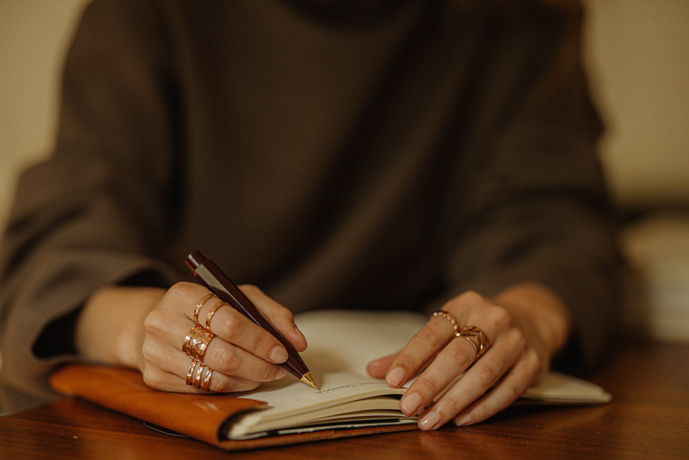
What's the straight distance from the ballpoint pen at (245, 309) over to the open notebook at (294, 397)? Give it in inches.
roughly 2.1 in
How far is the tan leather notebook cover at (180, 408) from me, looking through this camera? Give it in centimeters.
roughly 37.1 cm
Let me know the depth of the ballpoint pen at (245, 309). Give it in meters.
roughly 0.389 m
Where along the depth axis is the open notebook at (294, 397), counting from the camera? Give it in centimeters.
roughly 37.8 cm
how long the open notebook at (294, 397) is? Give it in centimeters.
roughly 29.2 cm
